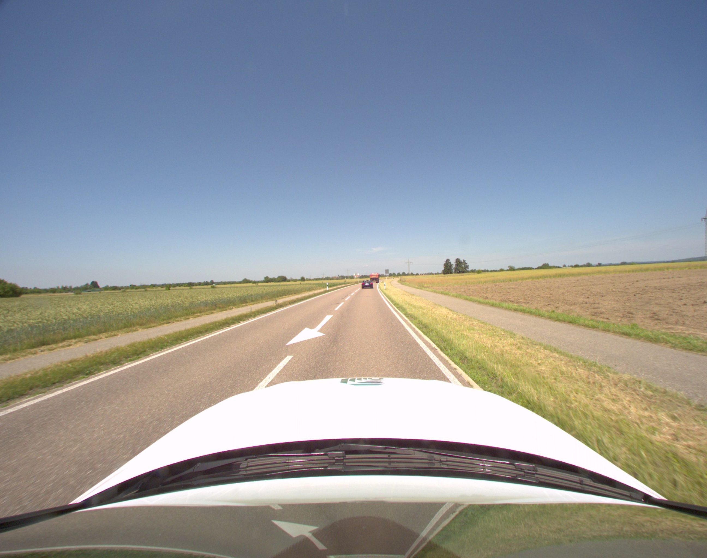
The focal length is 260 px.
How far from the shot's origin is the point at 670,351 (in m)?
5.95

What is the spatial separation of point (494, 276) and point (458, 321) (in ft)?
198

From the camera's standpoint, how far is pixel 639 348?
6229mm

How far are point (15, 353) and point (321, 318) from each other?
9724 mm

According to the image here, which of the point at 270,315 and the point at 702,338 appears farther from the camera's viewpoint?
the point at 270,315

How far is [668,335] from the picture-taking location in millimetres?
6948

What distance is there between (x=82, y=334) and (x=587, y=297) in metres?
27.6

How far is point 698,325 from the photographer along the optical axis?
8.70m

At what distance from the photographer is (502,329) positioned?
8.25m

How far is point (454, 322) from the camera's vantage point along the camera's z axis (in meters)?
8.92

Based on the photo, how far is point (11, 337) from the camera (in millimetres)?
8901

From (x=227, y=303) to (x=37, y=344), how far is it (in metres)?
12.7

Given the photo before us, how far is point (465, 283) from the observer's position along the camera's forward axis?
1953 inches

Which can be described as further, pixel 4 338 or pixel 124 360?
pixel 4 338

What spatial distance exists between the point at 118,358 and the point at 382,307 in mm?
10422

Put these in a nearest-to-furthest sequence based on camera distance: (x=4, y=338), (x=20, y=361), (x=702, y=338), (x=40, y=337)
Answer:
1. (x=702, y=338)
2. (x=20, y=361)
3. (x=4, y=338)
4. (x=40, y=337)

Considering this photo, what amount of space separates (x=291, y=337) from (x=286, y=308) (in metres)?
7.45

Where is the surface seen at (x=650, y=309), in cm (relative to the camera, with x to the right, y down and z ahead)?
(1339, 145, 1212)

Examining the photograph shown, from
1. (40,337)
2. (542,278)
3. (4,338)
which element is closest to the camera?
(4,338)

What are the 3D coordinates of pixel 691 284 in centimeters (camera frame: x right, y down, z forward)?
(2878, 62, 2288)

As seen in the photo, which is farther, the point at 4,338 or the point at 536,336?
the point at 4,338

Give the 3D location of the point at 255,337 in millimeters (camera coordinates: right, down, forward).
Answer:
(-2717, 1567, 6955)

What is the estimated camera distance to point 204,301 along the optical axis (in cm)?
1929
